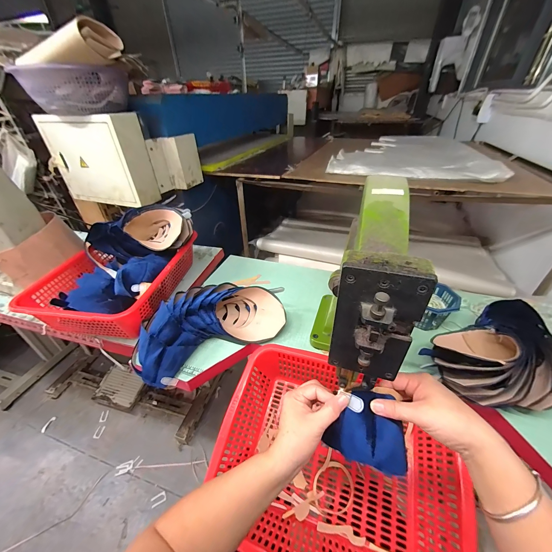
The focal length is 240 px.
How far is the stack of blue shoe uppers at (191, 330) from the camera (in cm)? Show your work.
Endpoints: (132, 366), (279, 300)
Physical size ≈ 39.2 cm
Size in the image = √((279 - 132)² + (366 - 300)²) = 161 px
Distance from the camera = focal length · physical size / size in the image = 240 · 39.2 / 161 = 58.4 cm
